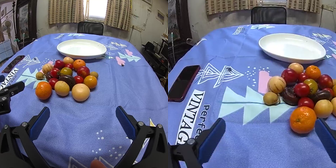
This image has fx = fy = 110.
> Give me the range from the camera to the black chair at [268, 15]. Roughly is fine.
1.11 m
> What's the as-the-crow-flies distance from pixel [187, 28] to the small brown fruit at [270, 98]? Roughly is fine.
1.68 m
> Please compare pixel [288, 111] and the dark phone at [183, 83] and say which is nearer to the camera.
Pixel [288, 111]
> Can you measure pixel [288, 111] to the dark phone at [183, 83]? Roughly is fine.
0.31 m
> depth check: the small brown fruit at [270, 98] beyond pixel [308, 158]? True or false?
True
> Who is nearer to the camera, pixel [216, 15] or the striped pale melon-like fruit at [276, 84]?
The striped pale melon-like fruit at [276, 84]
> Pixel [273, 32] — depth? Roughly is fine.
0.57 m
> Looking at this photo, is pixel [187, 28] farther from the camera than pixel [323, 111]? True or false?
True
